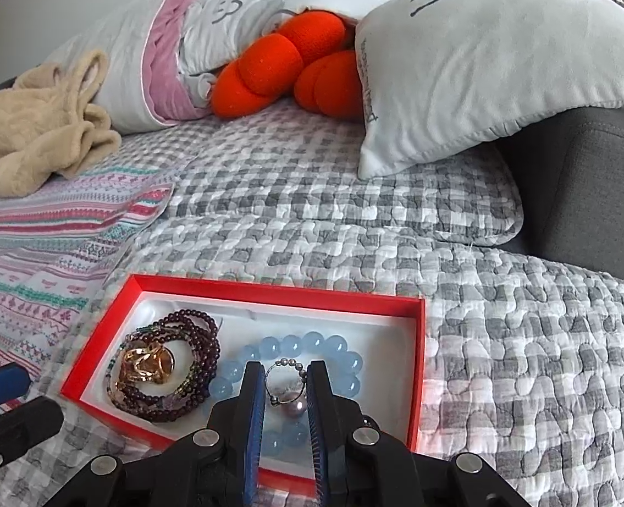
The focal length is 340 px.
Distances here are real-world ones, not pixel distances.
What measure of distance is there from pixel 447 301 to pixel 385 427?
0.123 m

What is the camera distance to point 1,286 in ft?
1.299

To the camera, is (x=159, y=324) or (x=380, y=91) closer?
(x=159, y=324)

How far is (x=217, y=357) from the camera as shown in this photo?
16.6 cm

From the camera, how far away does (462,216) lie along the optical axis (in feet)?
1.051

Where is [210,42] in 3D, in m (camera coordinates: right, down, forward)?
(-0.233, -0.521, 0.680)

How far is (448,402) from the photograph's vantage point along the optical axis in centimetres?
17.0

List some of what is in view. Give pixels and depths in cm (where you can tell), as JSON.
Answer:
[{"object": "red box", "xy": [416, 355], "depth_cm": 14.5}, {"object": "dark red bead bracelet", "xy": [193, 333]}, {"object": "purple bead", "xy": [290, 402], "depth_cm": 13.8}, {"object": "pale blue bead bracelet", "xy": [314, 344]}, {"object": "beige garment", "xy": [28, 135], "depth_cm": 67.6}]

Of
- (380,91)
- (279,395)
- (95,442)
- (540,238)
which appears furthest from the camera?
(380,91)

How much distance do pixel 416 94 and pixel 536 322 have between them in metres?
0.236

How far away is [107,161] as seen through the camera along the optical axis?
662 millimetres

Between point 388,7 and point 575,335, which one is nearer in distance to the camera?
point 575,335

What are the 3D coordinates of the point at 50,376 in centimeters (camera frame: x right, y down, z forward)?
(-22.1, 10.0, 20.8)

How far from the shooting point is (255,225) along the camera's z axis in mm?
325

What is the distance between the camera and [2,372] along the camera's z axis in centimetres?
10.4

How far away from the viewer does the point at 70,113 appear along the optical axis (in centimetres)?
58.9

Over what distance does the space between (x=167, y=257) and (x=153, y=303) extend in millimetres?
108

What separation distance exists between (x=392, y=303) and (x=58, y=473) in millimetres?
241
